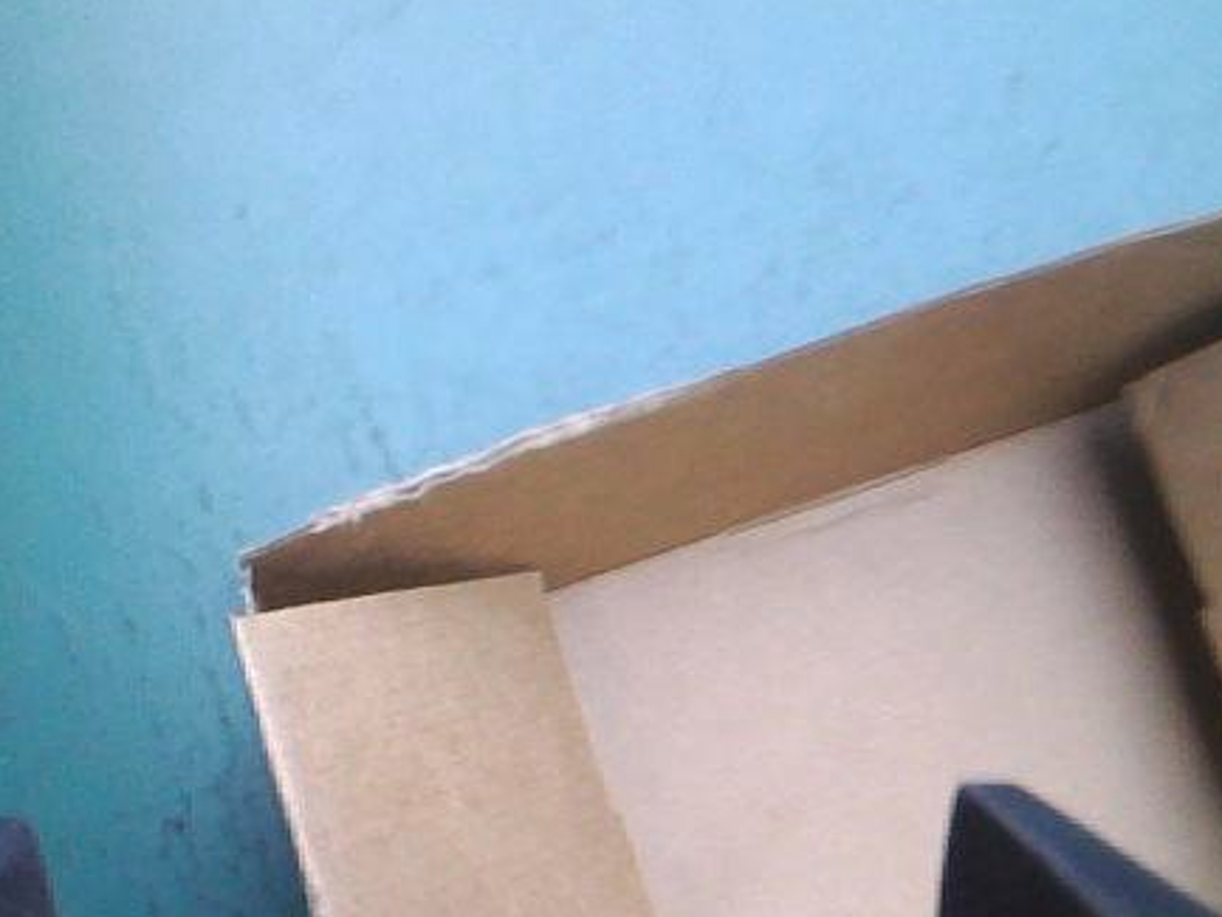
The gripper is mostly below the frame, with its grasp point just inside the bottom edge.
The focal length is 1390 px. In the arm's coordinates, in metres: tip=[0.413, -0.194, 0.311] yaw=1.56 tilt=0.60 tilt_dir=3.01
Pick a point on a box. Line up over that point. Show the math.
Box: pixel (633, 692)
Going straight down, the gripper lands at: (414, 885)
Offset right in the picture ≈ 0.058 m
Offset up in the picture ≈ 0.048 m
Picture right, in the arm's axes = (cos(yaw), sin(yaw)) = (cos(1.56), sin(1.56)) = (0.011, 1.000)
Picture up, in the arm's axes = (-sin(yaw), cos(yaw)) = (-1.000, 0.011)
Move = offset right × picture right + offset up × picture up = 0.058 × (0.011, 1.000) + 0.048 × (-1.000, 0.011) = (-0.047, 0.059) m
Target = tip + move = (0.413, -0.194) + (-0.047, 0.059) = (0.366, -0.135) m
Distance to move = √((-0.047)² + 0.059²) = 0.075 m
Lined up to begin with (within 0.02 m)? 0.075 ≥ 0.02, so no
